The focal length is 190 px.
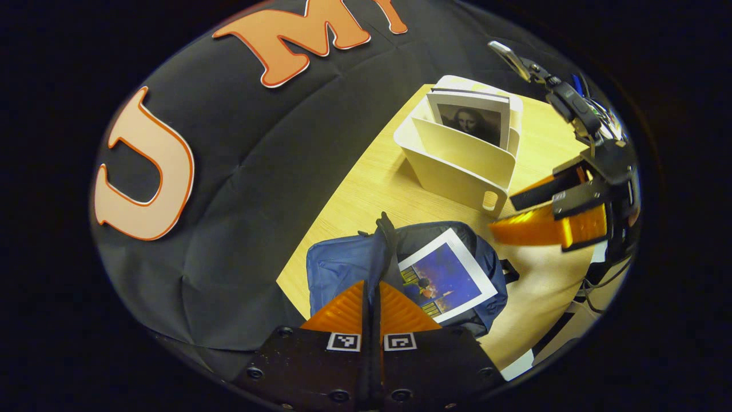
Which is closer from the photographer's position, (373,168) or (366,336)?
(366,336)

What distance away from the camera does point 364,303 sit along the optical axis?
0.10 m

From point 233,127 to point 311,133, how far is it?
20.1cm

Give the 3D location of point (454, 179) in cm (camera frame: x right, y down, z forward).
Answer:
(17.1, -6.2, 31.4)

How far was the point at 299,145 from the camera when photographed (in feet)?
1.31

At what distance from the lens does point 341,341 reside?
5.8 centimetres

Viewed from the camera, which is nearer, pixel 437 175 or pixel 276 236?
pixel 437 175

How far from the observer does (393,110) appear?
0.64m

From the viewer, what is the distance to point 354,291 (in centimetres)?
11.9

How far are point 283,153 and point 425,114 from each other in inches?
13.81

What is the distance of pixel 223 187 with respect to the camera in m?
0.29

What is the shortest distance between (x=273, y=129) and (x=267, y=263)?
42.8 centimetres

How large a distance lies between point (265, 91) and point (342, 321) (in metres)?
0.41

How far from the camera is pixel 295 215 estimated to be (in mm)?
505

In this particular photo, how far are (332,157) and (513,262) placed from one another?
56.3 centimetres

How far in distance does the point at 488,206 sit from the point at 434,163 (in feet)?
0.60

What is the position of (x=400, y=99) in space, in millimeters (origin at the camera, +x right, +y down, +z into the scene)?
(146, -515, 622)

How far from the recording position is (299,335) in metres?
0.06

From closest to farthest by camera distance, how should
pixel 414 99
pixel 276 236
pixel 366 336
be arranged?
pixel 366 336, pixel 276 236, pixel 414 99

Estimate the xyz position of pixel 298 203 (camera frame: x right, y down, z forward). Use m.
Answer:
(-0.189, -0.015, 0.494)

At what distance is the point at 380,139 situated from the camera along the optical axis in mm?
614

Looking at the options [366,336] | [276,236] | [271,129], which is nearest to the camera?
[366,336]

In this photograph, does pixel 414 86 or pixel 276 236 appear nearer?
pixel 276 236
